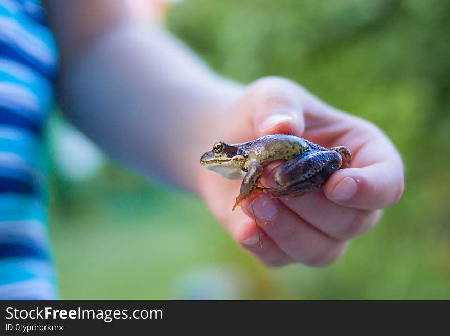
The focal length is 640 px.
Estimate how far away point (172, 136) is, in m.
0.30
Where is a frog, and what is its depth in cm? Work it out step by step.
Pixel: (290, 173)
Endpoints: (200, 161), (349, 164)
Span in the image = √((349 − 200)² + (164 − 161)²) = 149 px
Real span ≈ 5.1 cm
Depth = focal length × real span / span in the image = 640 × 5.1 / 149 = 21.9 cm
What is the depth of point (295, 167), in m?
0.21
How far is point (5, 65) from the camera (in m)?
0.30
